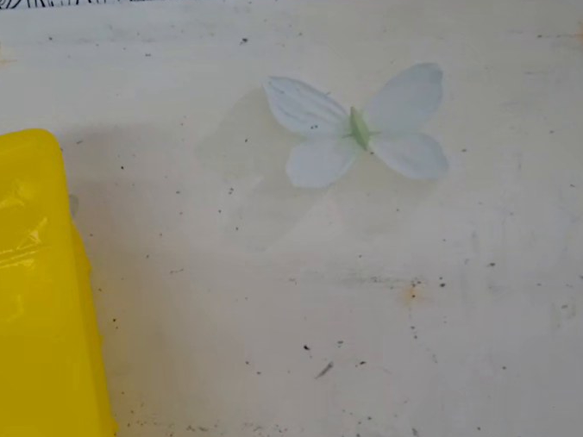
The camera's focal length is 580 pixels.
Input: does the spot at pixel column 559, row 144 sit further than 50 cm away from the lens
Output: nope
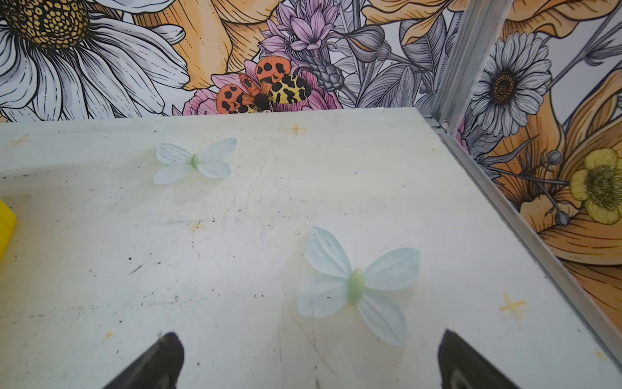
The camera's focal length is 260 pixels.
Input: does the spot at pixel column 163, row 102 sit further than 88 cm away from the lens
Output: nope
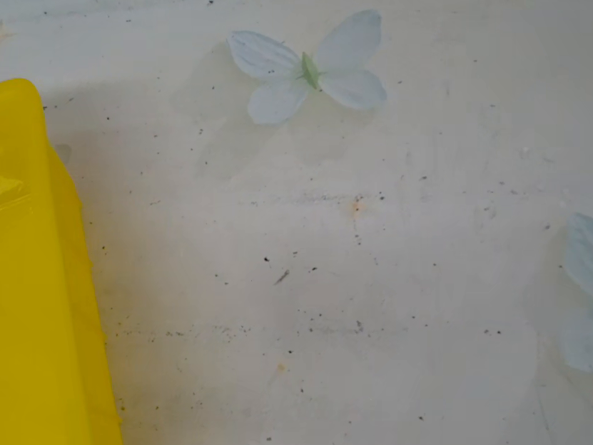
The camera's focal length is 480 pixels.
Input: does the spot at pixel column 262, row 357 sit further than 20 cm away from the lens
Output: yep
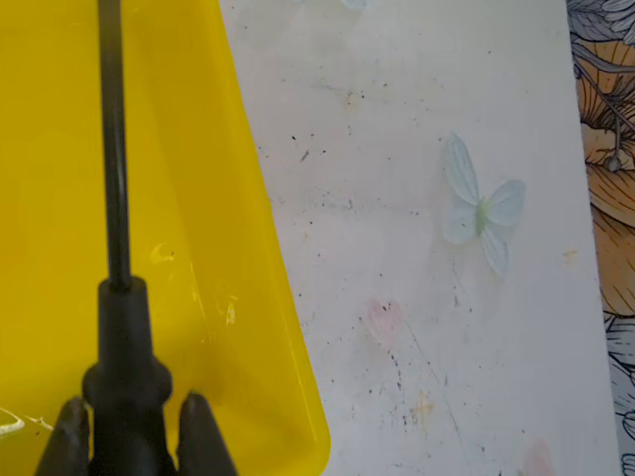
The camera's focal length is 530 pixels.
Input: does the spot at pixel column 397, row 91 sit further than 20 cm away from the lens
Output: yep
